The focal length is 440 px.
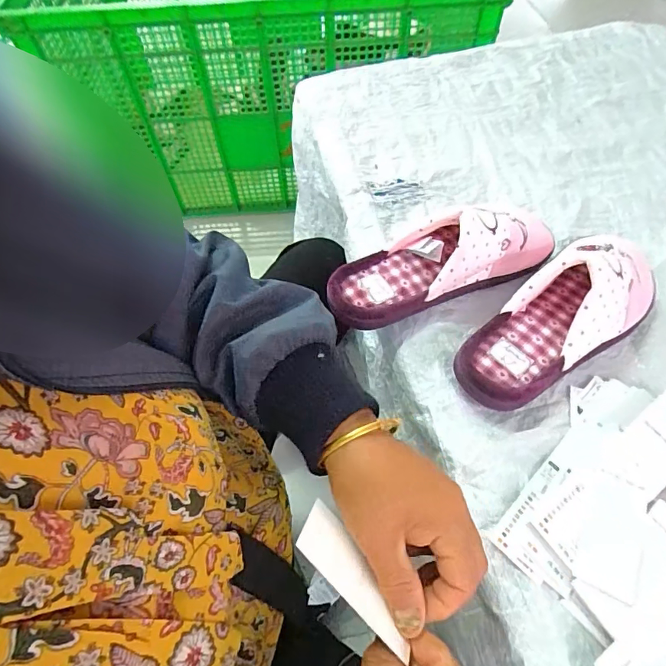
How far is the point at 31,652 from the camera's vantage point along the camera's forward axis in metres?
0.15

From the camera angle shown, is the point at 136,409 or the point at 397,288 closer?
the point at 136,409

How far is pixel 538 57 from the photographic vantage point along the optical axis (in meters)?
0.70

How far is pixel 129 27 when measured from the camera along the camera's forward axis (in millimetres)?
834

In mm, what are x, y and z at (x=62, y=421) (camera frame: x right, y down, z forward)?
(-115, 38, 188)

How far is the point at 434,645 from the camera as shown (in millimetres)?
256

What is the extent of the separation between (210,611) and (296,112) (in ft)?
2.15

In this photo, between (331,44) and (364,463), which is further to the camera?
(331,44)

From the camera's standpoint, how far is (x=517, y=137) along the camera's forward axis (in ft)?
1.98

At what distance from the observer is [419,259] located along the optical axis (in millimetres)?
452

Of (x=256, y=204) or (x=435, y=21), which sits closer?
(x=435, y=21)

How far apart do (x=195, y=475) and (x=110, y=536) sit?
0.06 meters

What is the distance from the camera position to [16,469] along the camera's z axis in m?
0.16

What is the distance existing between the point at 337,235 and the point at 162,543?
509mm

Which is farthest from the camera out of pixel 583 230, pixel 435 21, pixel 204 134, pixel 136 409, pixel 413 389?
pixel 204 134

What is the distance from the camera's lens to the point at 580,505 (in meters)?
0.33

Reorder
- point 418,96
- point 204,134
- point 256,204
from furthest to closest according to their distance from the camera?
1. point 256,204
2. point 204,134
3. point 418,96

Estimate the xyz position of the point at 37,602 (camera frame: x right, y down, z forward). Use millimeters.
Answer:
(-104, 94, 155)

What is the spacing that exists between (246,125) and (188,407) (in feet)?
3.15

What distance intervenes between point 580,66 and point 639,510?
681 millimetres

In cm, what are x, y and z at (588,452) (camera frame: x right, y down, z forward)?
(20.9, 9.8, 36.2)

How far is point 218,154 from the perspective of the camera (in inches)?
43.27

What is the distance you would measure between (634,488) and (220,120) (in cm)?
106.3
